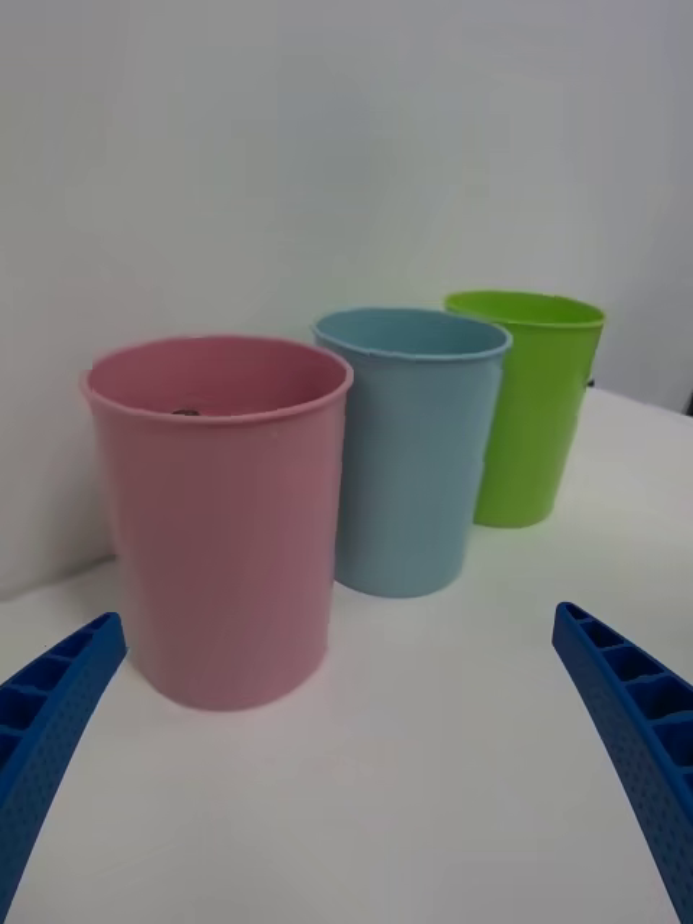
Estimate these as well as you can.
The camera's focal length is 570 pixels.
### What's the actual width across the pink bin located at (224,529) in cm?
14.4 centimeters

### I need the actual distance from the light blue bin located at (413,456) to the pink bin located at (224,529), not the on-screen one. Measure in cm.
17.5 centimeters

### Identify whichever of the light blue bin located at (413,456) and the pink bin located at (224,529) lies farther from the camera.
the light blue bin

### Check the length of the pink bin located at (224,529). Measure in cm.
27.0 centimeters

